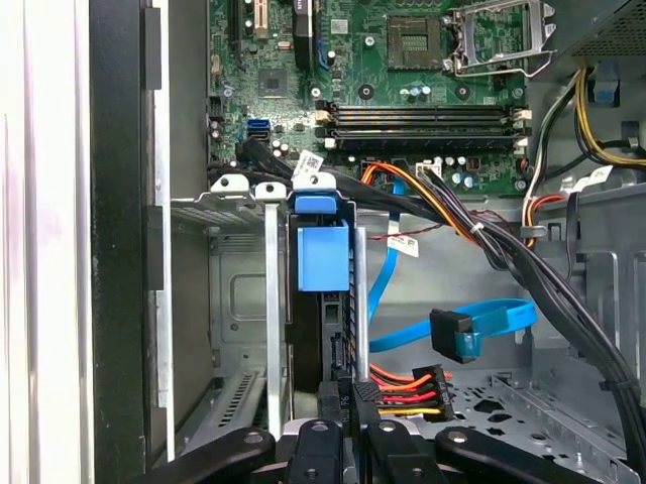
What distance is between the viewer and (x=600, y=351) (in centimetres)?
19.5

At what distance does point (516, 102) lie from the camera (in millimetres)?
309

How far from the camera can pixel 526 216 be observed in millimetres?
290

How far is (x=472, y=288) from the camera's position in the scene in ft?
1.065

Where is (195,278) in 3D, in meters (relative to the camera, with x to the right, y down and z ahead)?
(-0.085, 0.022, 0.271)

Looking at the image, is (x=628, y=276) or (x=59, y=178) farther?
(x=59, y=178)

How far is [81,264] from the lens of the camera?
0.318m

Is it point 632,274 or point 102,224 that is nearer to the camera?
point 102,224

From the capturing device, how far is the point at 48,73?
32.0 cm

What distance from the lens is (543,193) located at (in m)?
0.315

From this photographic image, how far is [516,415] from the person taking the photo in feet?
0.839

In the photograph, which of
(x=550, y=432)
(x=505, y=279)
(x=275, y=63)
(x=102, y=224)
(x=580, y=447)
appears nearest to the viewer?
(x=102, y=224)

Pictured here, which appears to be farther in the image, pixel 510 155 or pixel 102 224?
pixel 510 155

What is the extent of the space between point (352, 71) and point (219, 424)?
0.852 ft

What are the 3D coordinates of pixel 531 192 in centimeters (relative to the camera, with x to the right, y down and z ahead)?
(15.7, -4.1, 29.6)

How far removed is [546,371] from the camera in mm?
294

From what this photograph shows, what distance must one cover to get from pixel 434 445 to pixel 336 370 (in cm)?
6.5

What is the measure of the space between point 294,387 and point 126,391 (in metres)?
0.064

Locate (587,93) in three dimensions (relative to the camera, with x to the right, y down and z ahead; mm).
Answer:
(217, -125, 321)

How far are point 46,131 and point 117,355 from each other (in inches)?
10.40

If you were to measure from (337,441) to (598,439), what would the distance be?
0.186 m

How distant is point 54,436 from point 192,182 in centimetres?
24.1

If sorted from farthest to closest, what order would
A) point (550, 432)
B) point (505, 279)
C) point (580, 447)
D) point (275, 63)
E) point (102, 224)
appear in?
point (505, 279)
point (275, 63)
point (550, 432)
point (580, 447)
point (102, 224)
